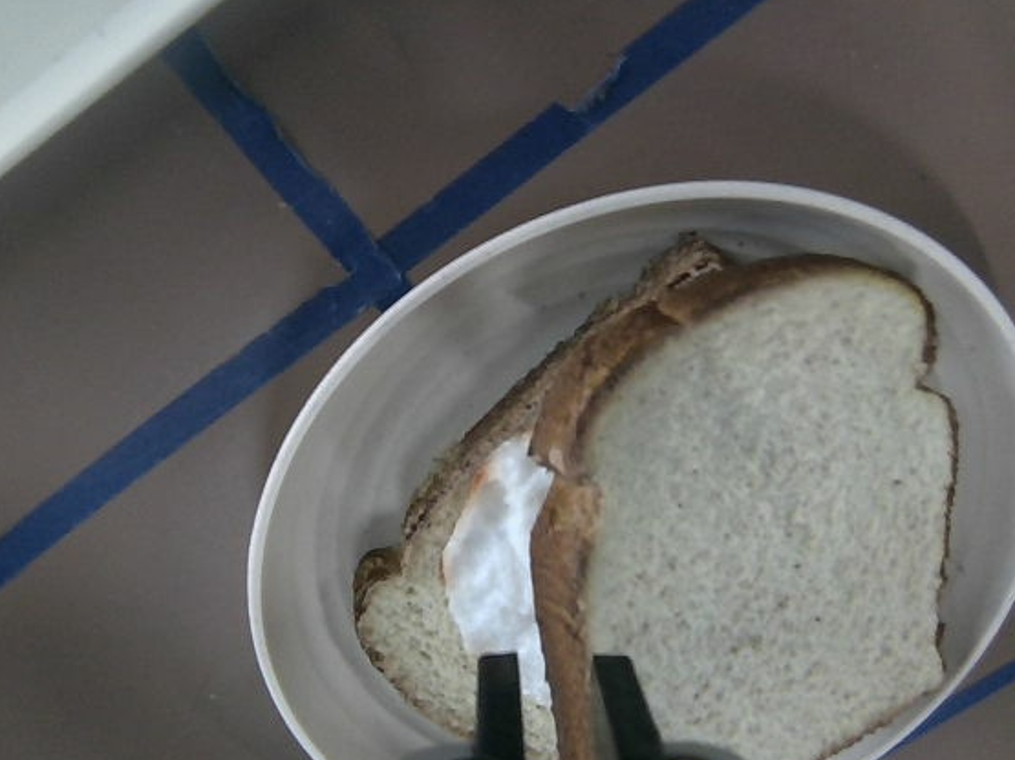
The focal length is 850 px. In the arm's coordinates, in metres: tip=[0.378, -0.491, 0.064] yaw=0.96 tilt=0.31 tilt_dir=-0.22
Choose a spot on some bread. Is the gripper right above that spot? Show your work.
Bread: at (763, 512)
Where the gripper would land: (532, 626)
Gap right in the image ≈ 0.052 m
Gap up in the image ≈ 0.020 m
Image right, in the arm's axes = (cos(yaw), sin(yaw)) = (cos(0.96), sin(0.96)) = (0.574, 0.819)
Image up, in the arm's axes = (-sin(yaw), cos(yaw)) = (-0.819, 0.574)
Move = gap right × image right + gap up × image up = 0.052 × (0.574, 0.819) + 0.020 × (-0.819, 0.574) = (0.013, 0.054) m
New position = tip + move = (0.378, -0.491) + (0.013, 0.054) = (0.391, -0.437) m
Distance to move = √(0.013² + 0.054²) = 0.056 m
Lined up (within 0.02 m)? 0.056 ≥ 0.02, so no
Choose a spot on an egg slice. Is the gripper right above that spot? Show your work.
Egg slice: at (470, 576)
Where the gripper would land: (532, 626)
Gap right in the image ≈ -0.011 m
Gap up in the image ≈ -0.002 m
Image right, in the arm's axes = (cos(yaw), sin(yaw)) = (cos(0.96), sin(0.96)) = (0.574, 0.819)
Image up, in the arm's axes = (-sin(yaw), cos(yaw)) = (-0.819, 0.574)
Move = gap right × image right + gap up × image up = -0.011 × (0.574, 0.819) + (-0.002) × (-0.819, 0.574) = (-0.005, -0.010) m
New position = tip + move = (0.378, -0.491) + (-0.005, -0.010) = (0.373, -0.501) m
Distance to move = √((-0.005)² + (-0.010)²) = 0.011 m
Lined up (within 0.02 m)? 0.011 < 0.02, so yes
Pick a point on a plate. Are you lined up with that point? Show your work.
Plate: at (333, 443)
Where the gripper would land: (532, 626)
Gap right in the image ≈ -0.040 m
Gap up in the image ≈ 0.034 m
Image right, in the arm's axes = (cos(yaw), sin(yaw)) = (cos(0.96), sin(0.96)) = (0.574, 0.819)
Image up, in the arm's axes = (-sin(yaw), cos(yaw)) = (-0.819, 0.574)
Move = gap right × image right + gap up × image up = -0.040 × (0.574, 0.819) + 0.034 × (-0.819, 0.574) = (-0.051, -0.013) m
New position = tip + move = (0.378, -0.491) + (-0.051, -0.013) = (0.327, -0.504) m
Distance to move = √((-0.051)² + (-0.013)²) = 0.053 m
Lined up (within 0.02 m)? 0.053 ≥ 0.02, so no
